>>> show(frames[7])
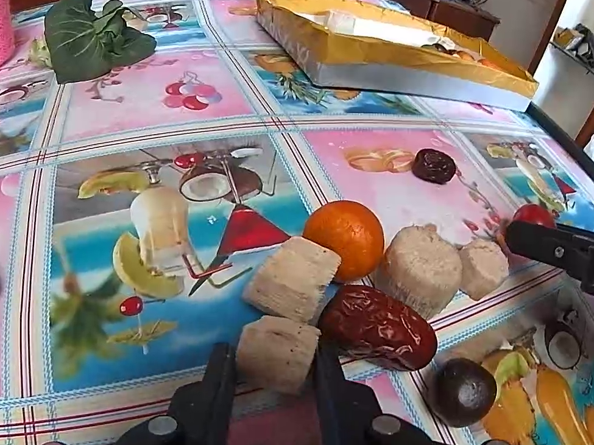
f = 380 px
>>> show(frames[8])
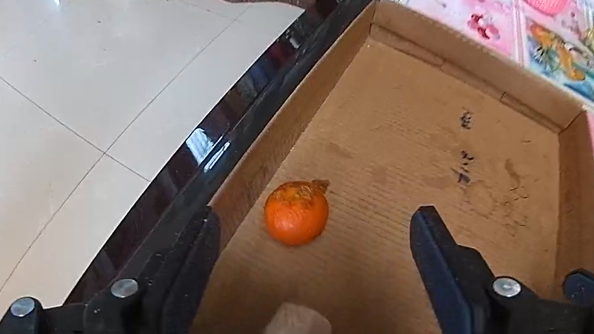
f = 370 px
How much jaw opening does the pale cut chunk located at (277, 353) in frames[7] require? roughly 0.023 metres
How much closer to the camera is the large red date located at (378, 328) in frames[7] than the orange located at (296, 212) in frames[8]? 0.048 metres
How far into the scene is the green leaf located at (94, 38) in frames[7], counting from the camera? roughly 0.240 metres
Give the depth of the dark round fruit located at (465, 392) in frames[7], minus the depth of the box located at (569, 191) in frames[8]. -0.114 metres
